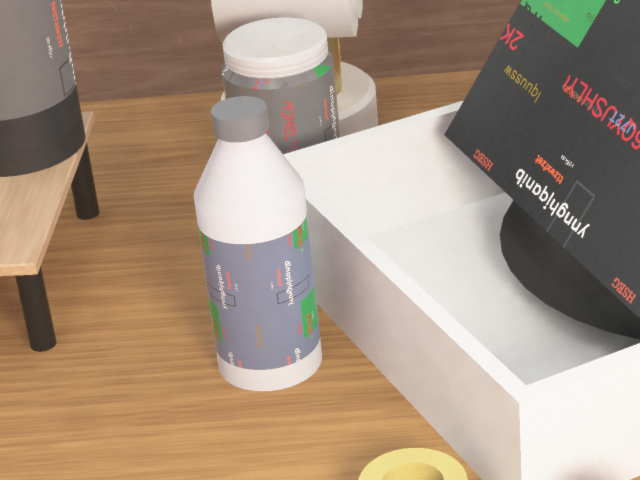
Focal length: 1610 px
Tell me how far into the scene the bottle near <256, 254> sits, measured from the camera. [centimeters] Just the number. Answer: 88.2
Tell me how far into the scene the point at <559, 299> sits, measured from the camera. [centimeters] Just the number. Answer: 94.8
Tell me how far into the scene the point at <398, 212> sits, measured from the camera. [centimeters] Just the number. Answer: 106.3
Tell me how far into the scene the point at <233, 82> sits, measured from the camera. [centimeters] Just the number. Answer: 105.5
